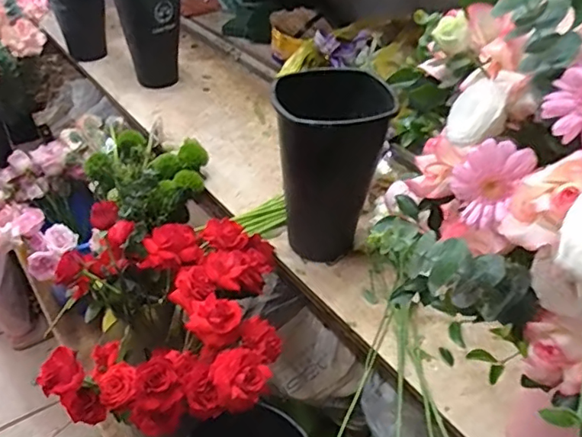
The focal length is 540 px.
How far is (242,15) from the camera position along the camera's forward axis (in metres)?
1.761

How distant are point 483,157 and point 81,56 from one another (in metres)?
1.567

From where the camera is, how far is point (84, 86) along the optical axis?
66.81 inches

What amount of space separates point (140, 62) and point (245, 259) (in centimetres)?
82.1

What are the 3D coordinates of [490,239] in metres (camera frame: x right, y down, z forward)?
(0.171, 0.021, 0.490)

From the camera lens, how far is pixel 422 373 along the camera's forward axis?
800 mm

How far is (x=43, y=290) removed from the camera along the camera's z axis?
1.518 metres

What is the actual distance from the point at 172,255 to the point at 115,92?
0.816 metres

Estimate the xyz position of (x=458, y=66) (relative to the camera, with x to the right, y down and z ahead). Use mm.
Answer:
(152, -138, 532)

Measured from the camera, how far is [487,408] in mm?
766

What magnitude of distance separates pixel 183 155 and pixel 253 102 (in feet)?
1.214

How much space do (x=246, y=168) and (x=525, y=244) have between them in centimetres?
88.7

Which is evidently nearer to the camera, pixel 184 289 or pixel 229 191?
pixel 184 289

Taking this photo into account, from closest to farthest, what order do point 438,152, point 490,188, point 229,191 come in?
point 490,188
point 438,152
point 229,191

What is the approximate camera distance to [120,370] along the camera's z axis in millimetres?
783

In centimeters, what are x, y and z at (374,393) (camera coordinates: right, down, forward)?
(14.1, 30.5, 92.6)

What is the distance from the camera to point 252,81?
5.122 ft

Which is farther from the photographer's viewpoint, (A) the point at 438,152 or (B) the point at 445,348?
(B) the point at 445,348

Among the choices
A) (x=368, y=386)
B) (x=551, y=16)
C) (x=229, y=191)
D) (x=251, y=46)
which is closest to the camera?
(x=551, y=16)

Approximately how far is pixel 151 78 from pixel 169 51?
3.71 inches

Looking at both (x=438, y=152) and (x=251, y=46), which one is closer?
(x=438, y=152)

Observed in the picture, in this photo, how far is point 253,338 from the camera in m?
0.836

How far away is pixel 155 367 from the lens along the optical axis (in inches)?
29.38
